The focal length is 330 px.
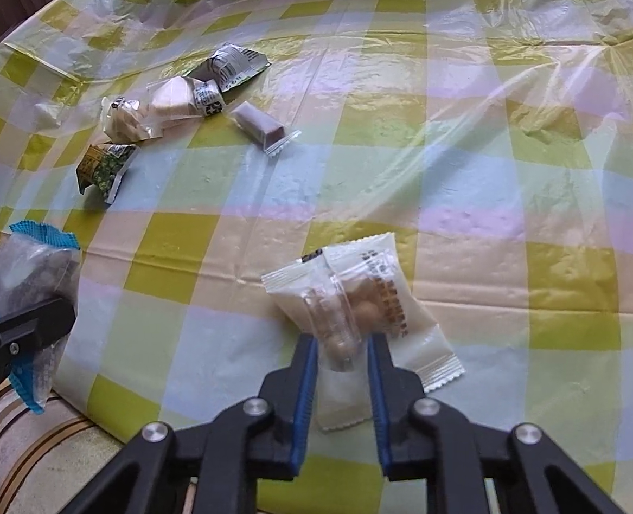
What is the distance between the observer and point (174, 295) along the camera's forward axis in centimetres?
17.2

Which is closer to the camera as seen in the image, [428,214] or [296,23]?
[428,214]

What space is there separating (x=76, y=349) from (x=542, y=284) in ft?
0.897

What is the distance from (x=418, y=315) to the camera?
0.425 ft

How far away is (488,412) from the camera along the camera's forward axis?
11.4cm

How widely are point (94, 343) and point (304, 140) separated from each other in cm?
18.5

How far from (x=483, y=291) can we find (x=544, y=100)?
0.522 ft

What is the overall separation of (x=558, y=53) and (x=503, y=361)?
266mm

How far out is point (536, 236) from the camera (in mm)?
142

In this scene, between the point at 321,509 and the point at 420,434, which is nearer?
the point at 420,434

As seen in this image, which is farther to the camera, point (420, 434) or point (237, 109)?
point (237, 109)

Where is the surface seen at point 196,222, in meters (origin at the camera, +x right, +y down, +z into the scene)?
(-0.072, -0.021, 0.191)

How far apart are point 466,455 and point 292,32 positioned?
1.188 ft

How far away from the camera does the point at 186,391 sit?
0.146 m

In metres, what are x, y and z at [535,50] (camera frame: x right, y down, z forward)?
(0.186, -0.182, 0.202)

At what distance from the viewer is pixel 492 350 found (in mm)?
125

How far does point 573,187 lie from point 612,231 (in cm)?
3.5

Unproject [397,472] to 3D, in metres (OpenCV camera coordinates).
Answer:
(0.018, 0.051, 0.065)

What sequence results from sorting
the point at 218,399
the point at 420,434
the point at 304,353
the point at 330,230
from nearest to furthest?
the point at 420,434 < the point at 304,353 < the point at 218,399 < the point at 330,230

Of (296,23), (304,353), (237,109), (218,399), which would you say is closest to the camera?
(304,353)

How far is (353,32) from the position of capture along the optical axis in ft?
0.866

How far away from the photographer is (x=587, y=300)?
0.121m

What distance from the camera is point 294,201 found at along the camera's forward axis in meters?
0.181
